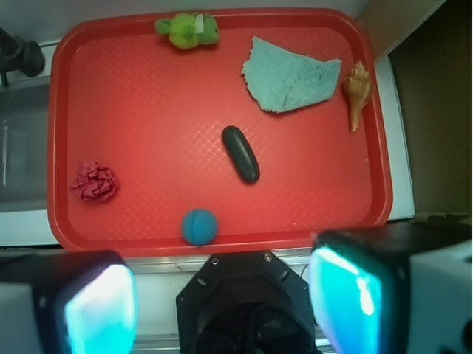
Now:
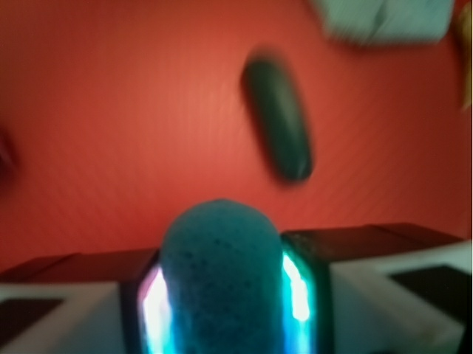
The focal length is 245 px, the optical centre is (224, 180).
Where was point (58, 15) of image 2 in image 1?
[129, 114]
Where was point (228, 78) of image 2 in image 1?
[215, 137]
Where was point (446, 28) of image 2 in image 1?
[334, 88]
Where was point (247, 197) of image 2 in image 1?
[231, 194]
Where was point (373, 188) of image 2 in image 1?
[298, 183]
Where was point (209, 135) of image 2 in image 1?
[209, 165]
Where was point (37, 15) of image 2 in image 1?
[117, 114]
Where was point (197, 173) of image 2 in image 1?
[205, 185]
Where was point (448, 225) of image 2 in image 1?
[351, 199]
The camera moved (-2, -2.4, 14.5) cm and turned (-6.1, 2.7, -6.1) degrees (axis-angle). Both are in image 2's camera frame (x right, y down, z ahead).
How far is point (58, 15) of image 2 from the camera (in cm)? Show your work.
Match in image 1: (129, 114)
Lens distortion: too large to triangulate
Depth by eye ≈ 13.2 cm
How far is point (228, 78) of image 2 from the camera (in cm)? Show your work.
Match in image 1: (215, 137)
Lens distortion: small
With the camera's turn undone = (215, 137) rotated by (6.1, -2.7, 6.1) degrees = (209, 108)
Shift in y = 108 − 78 = 30 px
Pixels from centre = 108 − 180 = -72 px
Depth = (focal length × move down − pixels from centre × move ahead) / shift = (245 × (-2.4) − (-72) × 14.5) / 30 = (-588 − (-1044)) / 30 = 456 / 30 = 15.2 cm
